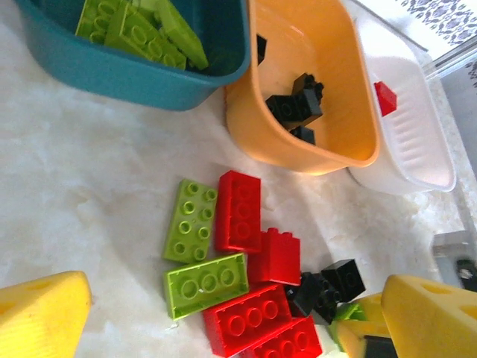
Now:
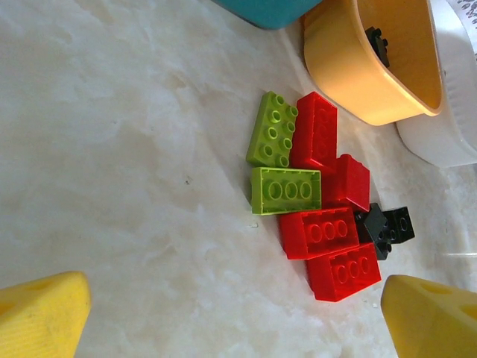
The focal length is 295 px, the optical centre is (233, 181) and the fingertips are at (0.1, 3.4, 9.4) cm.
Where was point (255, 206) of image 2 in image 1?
[169, 310]
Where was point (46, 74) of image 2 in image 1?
out of view
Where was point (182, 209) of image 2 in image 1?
[87, 334]
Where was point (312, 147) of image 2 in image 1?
[229, 232]
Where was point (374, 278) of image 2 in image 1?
[314, 353]
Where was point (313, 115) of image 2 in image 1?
[230, 197]
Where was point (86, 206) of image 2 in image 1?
out of view
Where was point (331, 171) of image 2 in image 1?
[254, 251]
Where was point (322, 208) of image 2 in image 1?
[249, 291]
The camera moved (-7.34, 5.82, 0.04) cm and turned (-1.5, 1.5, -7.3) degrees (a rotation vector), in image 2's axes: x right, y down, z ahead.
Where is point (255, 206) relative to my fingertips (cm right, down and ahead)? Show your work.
Same point in image 1: (169, 310)
Lens distortion: small
Without the rotation = (169, 310) rotated by (1.5, -1.5, 7.3) degrees = (146, 292)
Disparity in x = 146 − 255 = -109 px
Pixels from centre = 146 − 233 = -87 px
Depth = (focal length × move right − pixels from centre × move ahead) / disparity = (295 × (-7.34) − (-87) × 0.04) / (-109) = (-2165.3 − (-3.48)) / (-109) = -2161.82 / (-109) = 19.8 cm
Right of the camera = (x − centre x) × depth / focal length = (255 − 233) × 19.8 / 295 = 1.5 cm
Down from the camera = (y − centre y) × depth / focal length = (206 − 181) × 19.8 / 295 = 1.7 cm
From the fingertips = (right, down, depth) − fingertips = (1.5, 1.7, 19.8) − (0.1, 3.4, 9.4) = (1.4, -1.7, 10.4) cm
Is that point where the fingertips would close? no
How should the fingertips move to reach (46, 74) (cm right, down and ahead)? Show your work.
Same point in image 1: out of view, so can't triangulate
Depth by eye ≈ 14.7 cm
Right of the camera ≈ -9.5 cm
Down from the camera ≈ -5.4 cm
From the fingertips = (right, down, depth) − fingertips = (-9.5, -5.4, 14.7) − (0.1, 3.4, 9.4) = (-9.6, -8.8, 5.3) cm
Is that point where the fingertips would close? no
